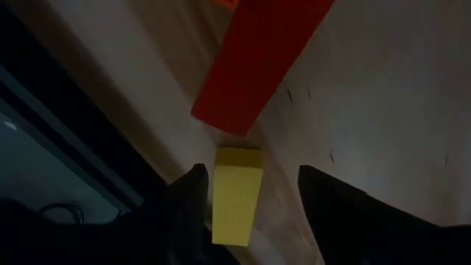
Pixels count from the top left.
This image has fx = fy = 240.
Hey, can you tell me if the yellow block at 239,165 is wider than 1.6 in? Reply YES or NO.
NO
In the image, going from the red block at 274,24 to the yellow block at 239,165, is the direction up or down?
down
The red block at 274,24 is where the yellow block at 239,165 needs to go. Does it have to move closer to the camera or farther from the camera?
closer
